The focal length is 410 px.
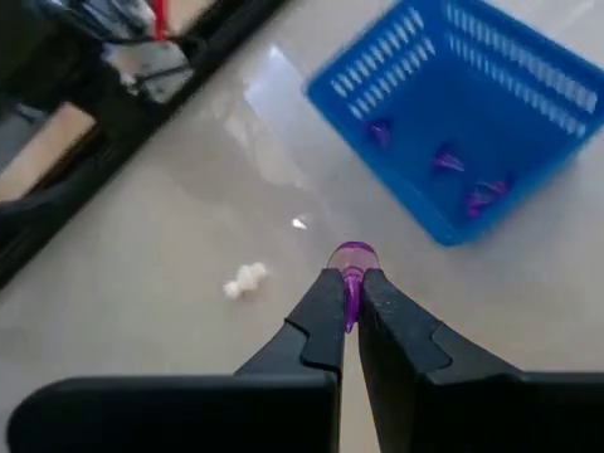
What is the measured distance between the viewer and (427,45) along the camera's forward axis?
0.951 feet

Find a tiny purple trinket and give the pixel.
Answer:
[352, 257]

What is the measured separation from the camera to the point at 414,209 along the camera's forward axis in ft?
0.703

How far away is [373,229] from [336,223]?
0.096 ft

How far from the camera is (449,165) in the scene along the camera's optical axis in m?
0.268

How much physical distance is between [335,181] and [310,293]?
230mm

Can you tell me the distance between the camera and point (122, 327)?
36.9 cm

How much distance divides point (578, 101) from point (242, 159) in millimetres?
255

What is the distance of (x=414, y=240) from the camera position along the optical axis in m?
0.267

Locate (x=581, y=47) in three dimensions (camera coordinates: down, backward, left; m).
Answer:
(-0.117, -0.255, -0.183)

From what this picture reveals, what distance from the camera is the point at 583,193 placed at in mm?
228

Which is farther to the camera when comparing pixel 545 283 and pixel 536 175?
pixel 545 283

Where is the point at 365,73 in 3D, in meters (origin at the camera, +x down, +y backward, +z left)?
(-0.108, -0.286, -0.045)

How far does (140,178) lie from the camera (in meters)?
0.429

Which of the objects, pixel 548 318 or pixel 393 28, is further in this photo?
pixel 393 28

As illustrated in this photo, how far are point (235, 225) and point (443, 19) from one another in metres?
0.219

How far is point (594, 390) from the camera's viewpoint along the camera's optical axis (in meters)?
0.034

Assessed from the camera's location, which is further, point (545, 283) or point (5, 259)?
point (5, 259)
